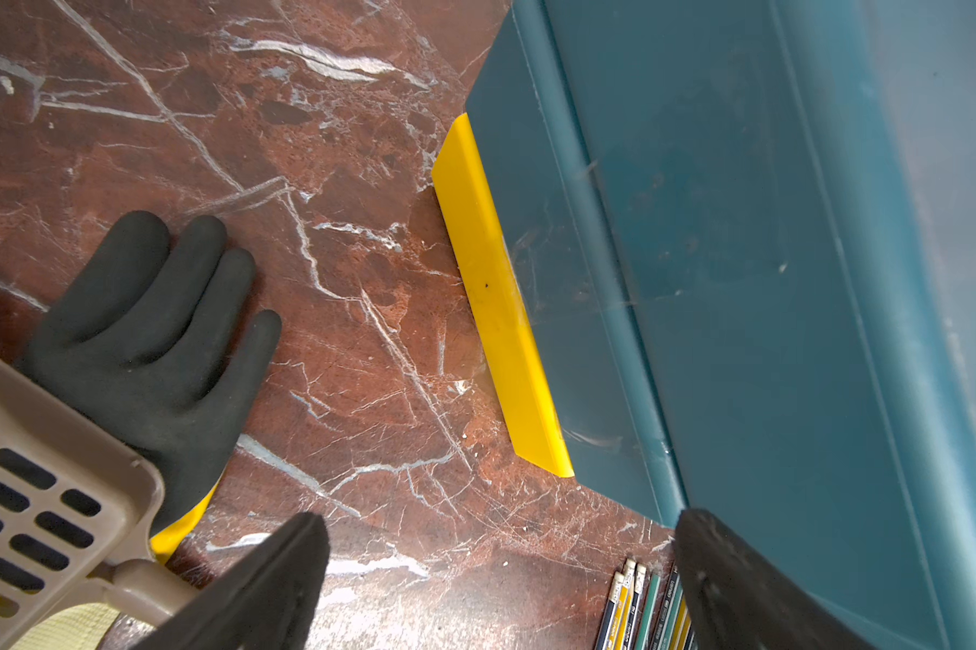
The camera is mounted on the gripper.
- I need to point straight at the teal pencil @ (655, 578). How much left/right, how much up/down, in m? Use signs: + is right and up.
= 0.136, -0.241
- Report fingertip-to-black glove @ (124, 350) range. Report lengths in m.
= 0.198
- Question for the scene: gripper goes 0.1 m ahead in its facing direction — is the teal pencil @ (655, 578) still beyond it?
= Yes.
